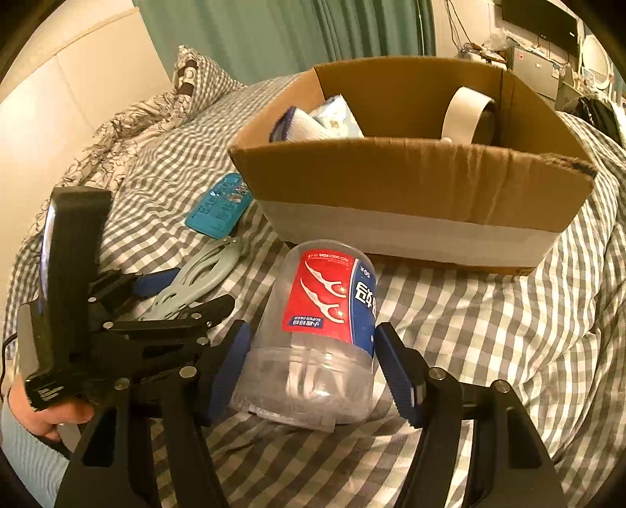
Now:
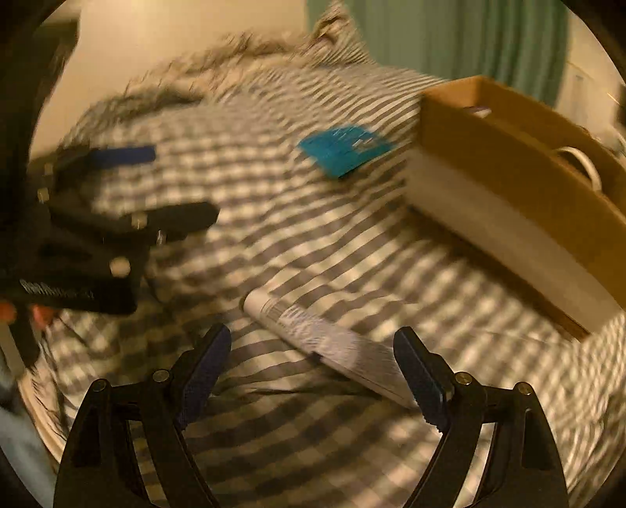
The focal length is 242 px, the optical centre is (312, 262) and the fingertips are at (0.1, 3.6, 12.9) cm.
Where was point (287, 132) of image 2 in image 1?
[174, 211]
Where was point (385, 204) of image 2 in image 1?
[269, 250]
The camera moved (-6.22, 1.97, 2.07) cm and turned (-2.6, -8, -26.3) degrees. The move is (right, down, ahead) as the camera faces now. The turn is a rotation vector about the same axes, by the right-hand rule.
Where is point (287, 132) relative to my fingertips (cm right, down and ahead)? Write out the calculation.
Same point in image 1: (174, 211)
Lens distortion: too large to triangulate
Depth ≈ 26.3 cm
Right of the camera ≈ -3.1 cm
Down from the camera ≈ -15.8 cm
From the fingertips = (right, down, depth) - fingertips = (-3.1, -15.8, 26.3) - (0.1, 3.6, 12.9) = (-3.2, -19.4, 13.4) cm
Would closing now pinch that exact spot? no
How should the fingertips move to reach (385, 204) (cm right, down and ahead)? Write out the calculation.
Same point in image 1: (269, 250)
Lens distortion: small
Without the rotation = (269, 250) rotated by (2.6, 8, 26.3) degrees = (314, 229)
Parallax in x = 314 - 385 = -71 px
Pixels from centre = 314 - 312 = 2 px
Depth = (focal length · move right - pixels from centre · move ahead) / parallax = (242 · (-6.22) - 2 · 2.07) / (-71) = (-1505.24 - 4.14) / (-71) = -1509.38 / (-71) = 21.3 cm
Right of the camera ≈ 6.7 cm
Down from the camera ≈ -5.3 cm
From the fingertips = (right, down, depth) - fingertips = (6.7, -5.3, 21.3) - (0.1, 3.6, 12.9) = (6.6, -8.9, 8.4) cm
Would closing now pinch that exact spot? no
